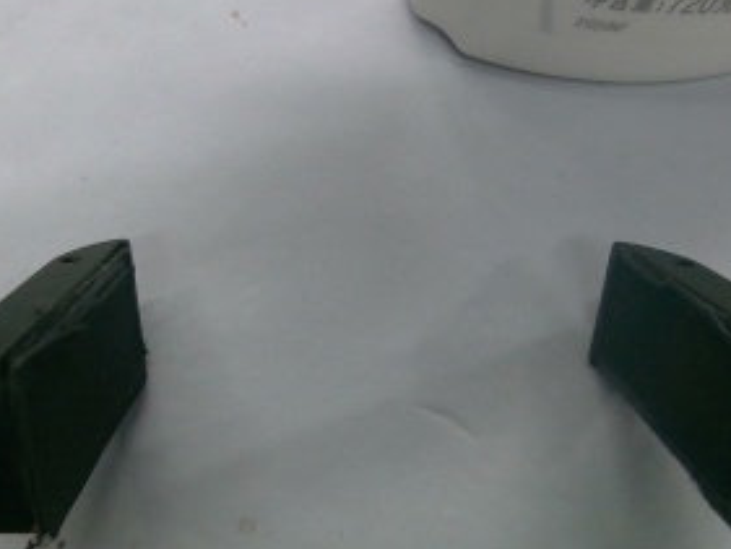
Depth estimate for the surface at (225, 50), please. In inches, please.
5.2 in

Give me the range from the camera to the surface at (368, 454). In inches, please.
3.8 in

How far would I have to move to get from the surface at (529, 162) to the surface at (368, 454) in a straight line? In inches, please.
2.8 in

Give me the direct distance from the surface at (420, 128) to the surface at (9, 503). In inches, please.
4.0 in

